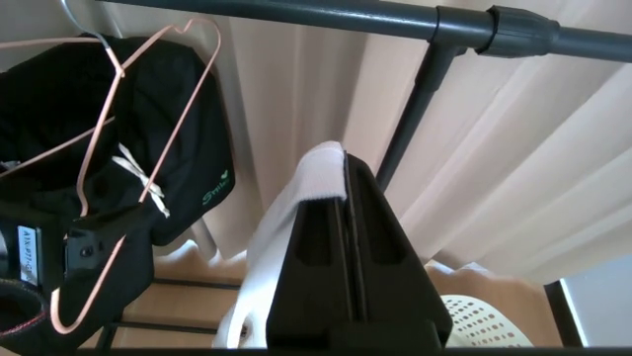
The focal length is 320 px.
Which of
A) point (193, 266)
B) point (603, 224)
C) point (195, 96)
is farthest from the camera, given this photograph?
point (193, 266)

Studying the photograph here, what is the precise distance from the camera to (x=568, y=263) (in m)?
1.19

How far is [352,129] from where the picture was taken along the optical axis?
2.099 feet

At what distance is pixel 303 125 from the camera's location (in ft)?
2.36

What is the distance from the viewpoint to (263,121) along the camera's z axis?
25.51 inches

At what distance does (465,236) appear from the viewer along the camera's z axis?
1084 mm

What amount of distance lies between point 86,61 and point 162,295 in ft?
3.69

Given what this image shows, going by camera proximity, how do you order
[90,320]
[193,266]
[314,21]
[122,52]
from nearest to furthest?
[314,21] < [122,52] < [90,320] < [193,266]

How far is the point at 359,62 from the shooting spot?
1.691ft

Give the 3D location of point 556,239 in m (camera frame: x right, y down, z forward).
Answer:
(0.792, 0.202, 1.046)

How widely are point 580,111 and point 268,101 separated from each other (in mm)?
568

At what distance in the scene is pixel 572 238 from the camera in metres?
1.03

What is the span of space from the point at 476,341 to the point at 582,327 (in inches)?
16.79

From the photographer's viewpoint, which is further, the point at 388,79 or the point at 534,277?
the point at 534,277

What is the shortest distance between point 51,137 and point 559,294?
1.69 meters

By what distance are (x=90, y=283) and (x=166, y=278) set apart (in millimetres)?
767

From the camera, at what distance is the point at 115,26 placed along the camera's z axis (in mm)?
454

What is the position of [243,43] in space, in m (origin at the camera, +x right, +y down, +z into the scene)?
(-0.110, -0.205, 0.481)

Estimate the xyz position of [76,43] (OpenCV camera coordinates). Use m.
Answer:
(-0.285, -0.161, 0.375)

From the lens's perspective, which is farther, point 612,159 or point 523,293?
point 523,293

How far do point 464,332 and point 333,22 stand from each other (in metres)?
1.29

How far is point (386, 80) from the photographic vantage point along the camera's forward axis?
1.870 feet

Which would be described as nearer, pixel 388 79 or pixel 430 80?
pixel 430 80
